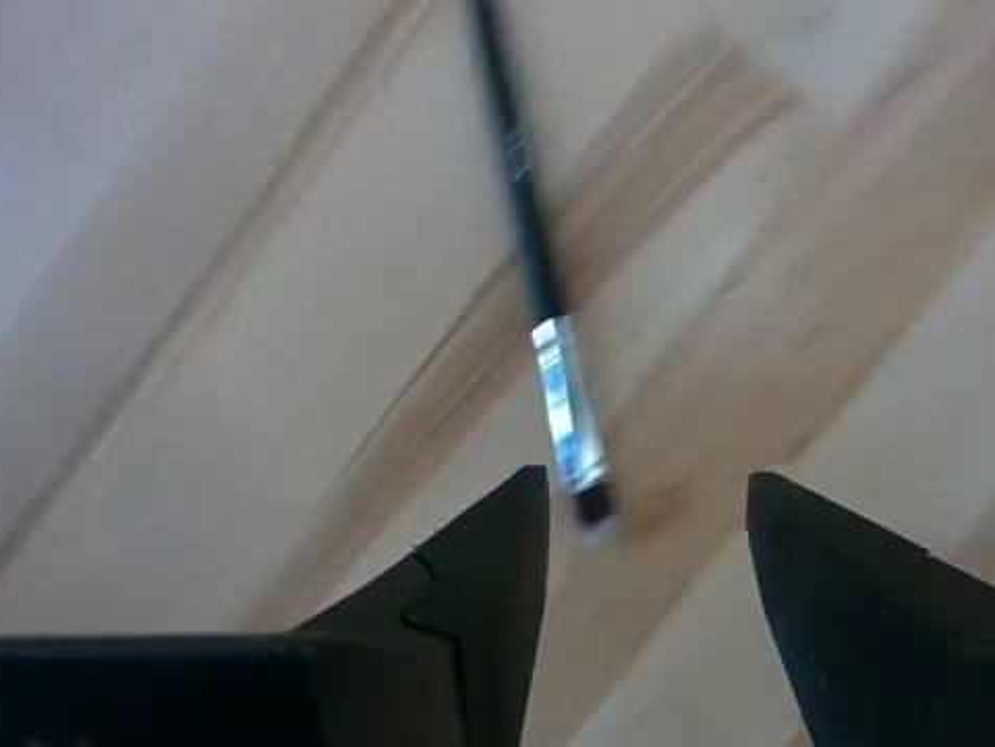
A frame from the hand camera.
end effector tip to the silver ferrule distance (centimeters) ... 5.6
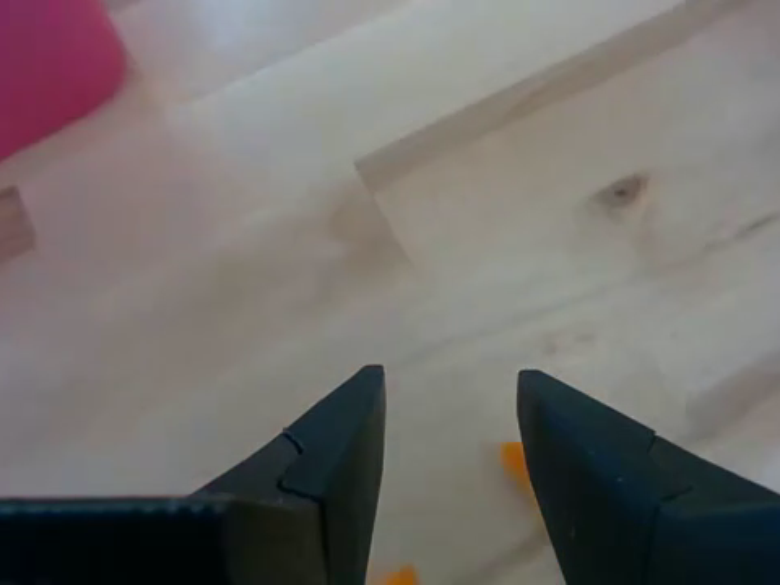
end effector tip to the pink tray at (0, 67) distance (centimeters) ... 14.5
